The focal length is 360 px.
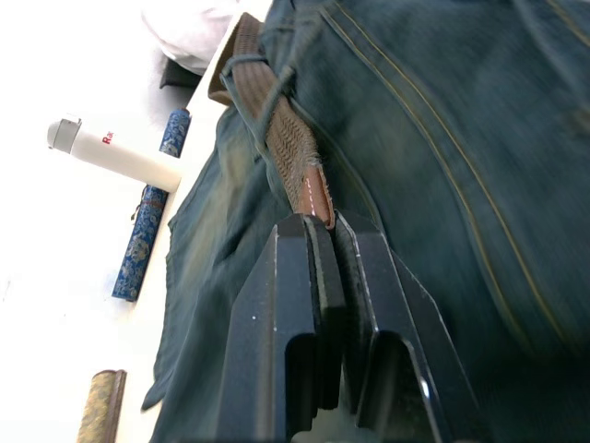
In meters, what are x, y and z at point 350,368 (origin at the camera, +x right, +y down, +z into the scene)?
(0.011, 0.027, 0.065)

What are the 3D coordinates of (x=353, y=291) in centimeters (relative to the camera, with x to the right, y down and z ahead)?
(1.1, 1.3, 6.6)

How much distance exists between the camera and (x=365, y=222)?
8.0cm

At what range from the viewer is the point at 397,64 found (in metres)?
0.121

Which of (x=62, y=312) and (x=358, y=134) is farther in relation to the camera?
(x=62, y=312)

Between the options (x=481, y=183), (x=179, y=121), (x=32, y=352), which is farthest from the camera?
(x=179, y=121)

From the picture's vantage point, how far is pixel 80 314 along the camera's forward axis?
0.612 meters

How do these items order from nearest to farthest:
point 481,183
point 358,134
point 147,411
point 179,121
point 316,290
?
point 316,290
point 481,183
point 358,134
point 147,411
point 179,121

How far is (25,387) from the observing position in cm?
52.1

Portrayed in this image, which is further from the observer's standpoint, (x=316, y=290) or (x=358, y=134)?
(x=358, y=134)

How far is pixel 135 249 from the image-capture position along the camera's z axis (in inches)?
25.30

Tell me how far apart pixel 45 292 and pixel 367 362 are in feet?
2.289

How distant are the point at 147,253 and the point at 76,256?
0.443 ft

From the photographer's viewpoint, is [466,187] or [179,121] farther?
[179,121]

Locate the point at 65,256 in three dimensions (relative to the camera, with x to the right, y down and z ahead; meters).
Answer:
(-0.410, 0.065, 0.651)

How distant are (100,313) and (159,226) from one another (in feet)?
0.592

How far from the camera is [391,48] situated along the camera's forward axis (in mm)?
124

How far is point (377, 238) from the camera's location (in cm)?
7.3

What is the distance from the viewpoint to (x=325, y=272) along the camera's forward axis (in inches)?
2.67

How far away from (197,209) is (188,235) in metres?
0.033

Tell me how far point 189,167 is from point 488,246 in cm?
58.3

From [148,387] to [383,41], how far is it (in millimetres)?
415

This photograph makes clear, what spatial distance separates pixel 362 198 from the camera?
0.121m
